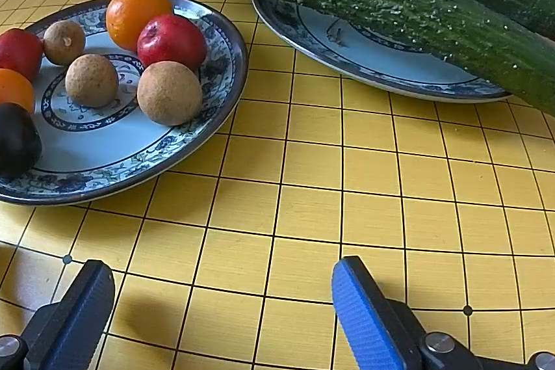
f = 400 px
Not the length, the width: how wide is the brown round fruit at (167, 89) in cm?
2.6 centimetres
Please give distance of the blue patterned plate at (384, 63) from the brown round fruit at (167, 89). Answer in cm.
10.9 centimetres
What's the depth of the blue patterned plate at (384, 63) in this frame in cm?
18.5 centimetres
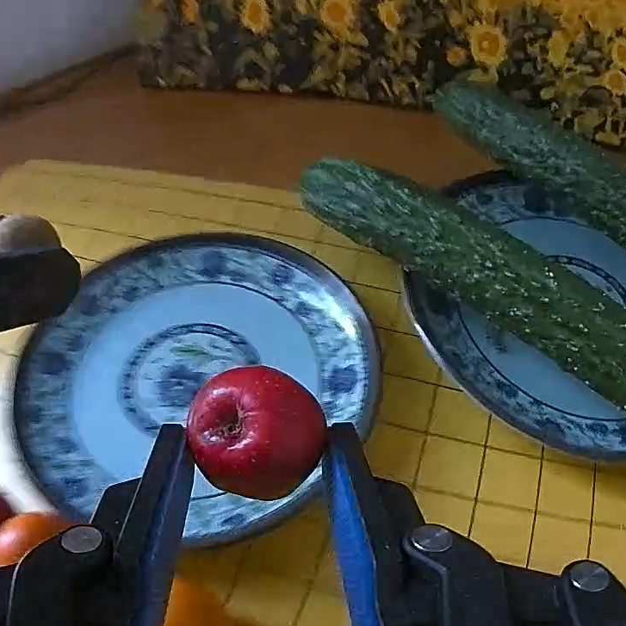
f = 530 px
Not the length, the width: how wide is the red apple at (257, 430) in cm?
3.0 centimetres
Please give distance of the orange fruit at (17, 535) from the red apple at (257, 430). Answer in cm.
9.3 centimetres
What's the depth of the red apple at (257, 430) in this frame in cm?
10.6 centimetres
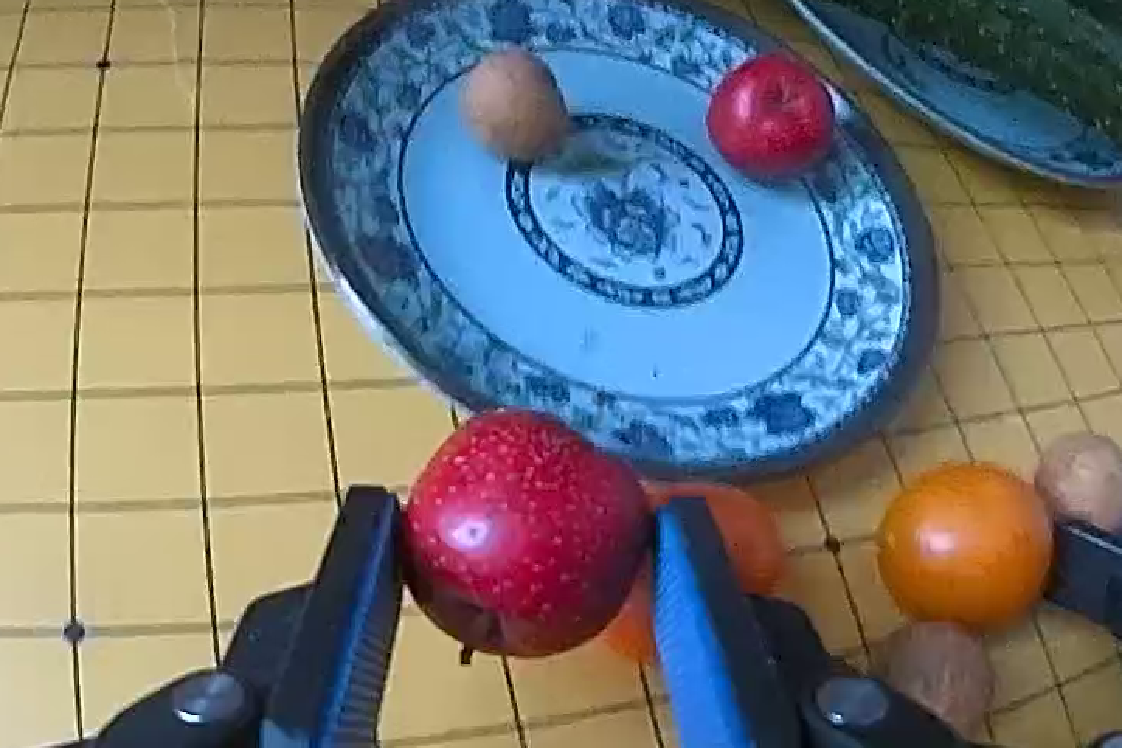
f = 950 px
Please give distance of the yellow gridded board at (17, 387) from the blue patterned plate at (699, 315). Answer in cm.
13.9 centimetres
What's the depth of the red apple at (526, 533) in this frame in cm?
10.7 centimetres
